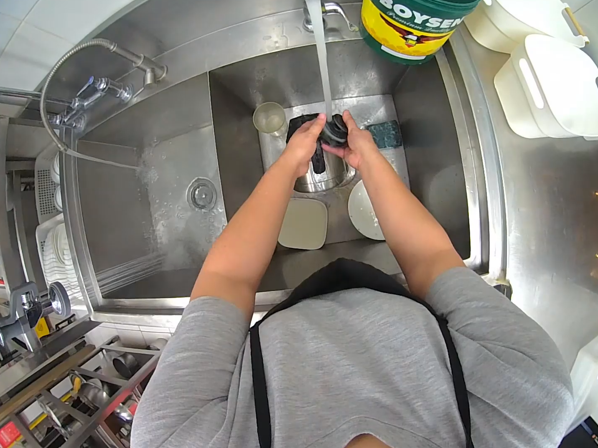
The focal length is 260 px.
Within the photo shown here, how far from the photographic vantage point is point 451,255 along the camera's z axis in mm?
288

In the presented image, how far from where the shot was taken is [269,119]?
74.9cm

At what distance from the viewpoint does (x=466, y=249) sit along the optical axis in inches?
17.19

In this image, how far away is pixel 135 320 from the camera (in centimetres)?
50.9

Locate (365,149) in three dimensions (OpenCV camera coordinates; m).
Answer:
(0.113, -0.127, 0.413)

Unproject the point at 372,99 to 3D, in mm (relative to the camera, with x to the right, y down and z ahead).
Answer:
(236, -409, 749)

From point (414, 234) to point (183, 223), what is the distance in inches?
28.81

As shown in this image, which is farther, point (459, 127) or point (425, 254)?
point (459, 127)

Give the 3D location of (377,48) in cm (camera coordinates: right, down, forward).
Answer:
(14.0, -32.4, 37.5)

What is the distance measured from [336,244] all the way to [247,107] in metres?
0.486

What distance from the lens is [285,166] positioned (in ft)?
1.256

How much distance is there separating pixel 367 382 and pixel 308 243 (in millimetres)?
614

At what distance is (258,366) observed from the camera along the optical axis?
0.188 m

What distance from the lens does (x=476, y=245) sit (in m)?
0.415

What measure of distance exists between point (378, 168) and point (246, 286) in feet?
0.881

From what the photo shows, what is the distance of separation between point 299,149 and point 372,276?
23.2cm

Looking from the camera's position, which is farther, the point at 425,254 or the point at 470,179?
the point at 470,179

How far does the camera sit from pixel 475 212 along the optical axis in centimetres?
40.9

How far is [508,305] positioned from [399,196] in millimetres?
220

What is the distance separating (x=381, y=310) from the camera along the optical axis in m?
0.217
